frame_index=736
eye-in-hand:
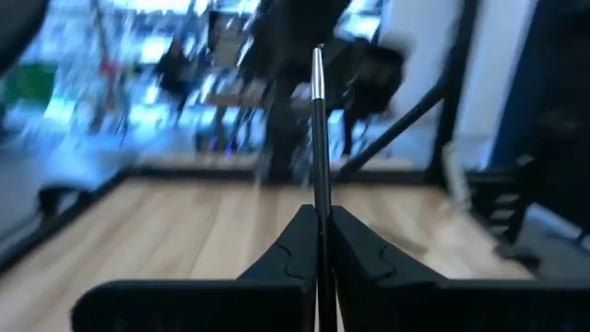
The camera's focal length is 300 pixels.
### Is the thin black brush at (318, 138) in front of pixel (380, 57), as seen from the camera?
Yes.

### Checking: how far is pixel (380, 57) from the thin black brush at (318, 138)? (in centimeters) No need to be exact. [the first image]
20

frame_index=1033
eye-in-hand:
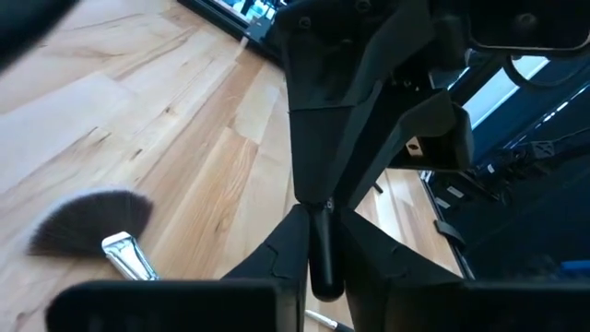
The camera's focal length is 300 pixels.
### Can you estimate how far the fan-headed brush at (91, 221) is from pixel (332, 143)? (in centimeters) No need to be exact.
17

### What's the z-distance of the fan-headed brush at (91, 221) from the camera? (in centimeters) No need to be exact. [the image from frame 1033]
18

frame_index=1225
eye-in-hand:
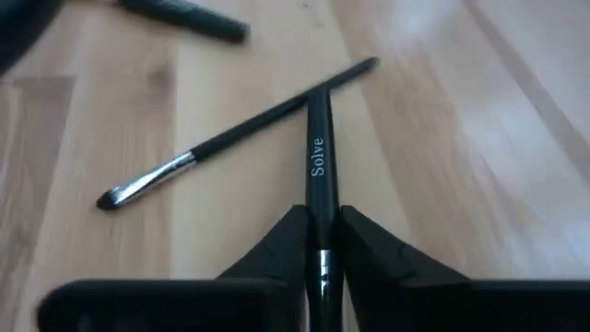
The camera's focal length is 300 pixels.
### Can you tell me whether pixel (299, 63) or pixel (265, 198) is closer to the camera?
pixel (265, 198)

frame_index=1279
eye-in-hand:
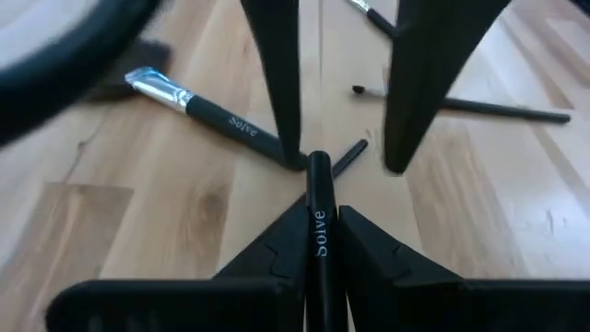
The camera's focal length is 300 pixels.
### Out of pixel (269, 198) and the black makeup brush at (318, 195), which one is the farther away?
pixel (269, 198)

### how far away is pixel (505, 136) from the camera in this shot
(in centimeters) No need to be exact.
18

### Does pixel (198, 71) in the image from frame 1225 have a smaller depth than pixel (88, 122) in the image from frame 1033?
Yes.

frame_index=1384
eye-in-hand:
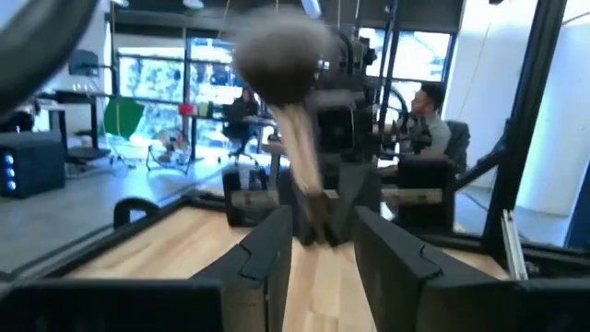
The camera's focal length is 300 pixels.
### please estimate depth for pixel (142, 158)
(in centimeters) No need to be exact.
407

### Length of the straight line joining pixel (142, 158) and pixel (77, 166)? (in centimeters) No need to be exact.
73

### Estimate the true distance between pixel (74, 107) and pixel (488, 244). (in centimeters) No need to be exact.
450

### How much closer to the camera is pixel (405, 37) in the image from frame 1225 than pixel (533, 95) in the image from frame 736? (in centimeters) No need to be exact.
208

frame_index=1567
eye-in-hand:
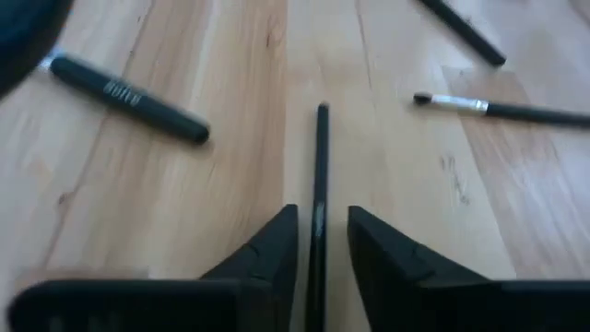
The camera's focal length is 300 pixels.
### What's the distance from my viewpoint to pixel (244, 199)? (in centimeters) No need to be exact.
10

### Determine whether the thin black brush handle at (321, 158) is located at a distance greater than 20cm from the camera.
No.

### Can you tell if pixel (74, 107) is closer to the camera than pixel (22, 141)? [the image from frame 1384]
No.

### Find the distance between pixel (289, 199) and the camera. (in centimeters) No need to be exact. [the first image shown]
62

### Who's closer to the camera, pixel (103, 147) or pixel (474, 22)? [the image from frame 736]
pixel (474, 22)

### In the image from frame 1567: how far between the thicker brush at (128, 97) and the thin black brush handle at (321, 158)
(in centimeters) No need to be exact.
8

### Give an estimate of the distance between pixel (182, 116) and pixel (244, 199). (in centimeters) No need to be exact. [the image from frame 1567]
4

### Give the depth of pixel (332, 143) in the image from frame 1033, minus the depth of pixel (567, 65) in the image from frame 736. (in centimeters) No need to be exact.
-185

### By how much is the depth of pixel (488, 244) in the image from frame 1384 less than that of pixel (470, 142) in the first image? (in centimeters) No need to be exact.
300

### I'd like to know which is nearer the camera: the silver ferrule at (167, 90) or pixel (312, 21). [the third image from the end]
silver ferrule at (167, 90)

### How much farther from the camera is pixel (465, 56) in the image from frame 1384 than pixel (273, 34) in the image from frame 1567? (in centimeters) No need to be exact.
335

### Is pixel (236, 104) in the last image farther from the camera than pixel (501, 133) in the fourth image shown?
No.

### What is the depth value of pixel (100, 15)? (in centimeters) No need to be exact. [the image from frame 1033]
36

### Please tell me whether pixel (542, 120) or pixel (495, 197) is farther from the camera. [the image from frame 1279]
pixel (542, 120)

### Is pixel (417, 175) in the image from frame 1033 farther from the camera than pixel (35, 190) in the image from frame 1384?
No.

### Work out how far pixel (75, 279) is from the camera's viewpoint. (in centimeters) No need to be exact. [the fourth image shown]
11

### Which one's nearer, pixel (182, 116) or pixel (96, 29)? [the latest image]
pixel (182, 116)

